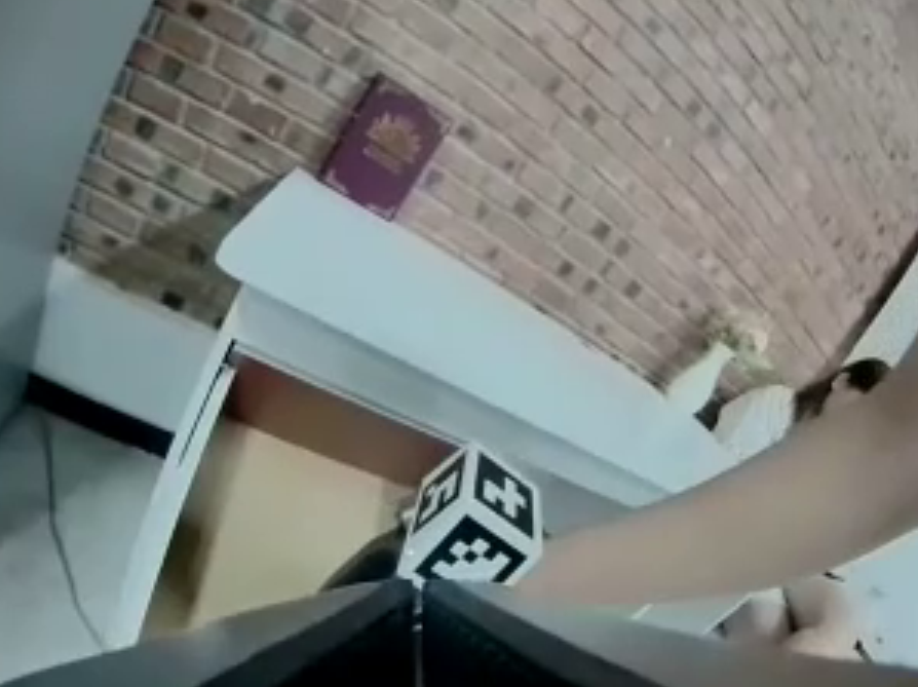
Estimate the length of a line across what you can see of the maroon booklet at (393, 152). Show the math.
Actual size ≈ 16.9 cm
Opposite edges: (344, 123), (423, 170)
Apparent size = sqrt((423 - 344)^2 + (170 - 123)^2) = 92 px
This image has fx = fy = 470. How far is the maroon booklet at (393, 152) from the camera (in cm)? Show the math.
Depth = focal length * actual size / apparent size = 470 * 16.9 / 92 = 86.3 cm
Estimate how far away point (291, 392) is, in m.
0.481
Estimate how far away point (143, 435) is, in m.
1.027
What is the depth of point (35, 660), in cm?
55.9
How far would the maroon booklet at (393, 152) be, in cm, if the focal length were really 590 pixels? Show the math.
Depth = focal length * actual size / apparent size = 590 * 16.9 / 92 = 108.4 cm
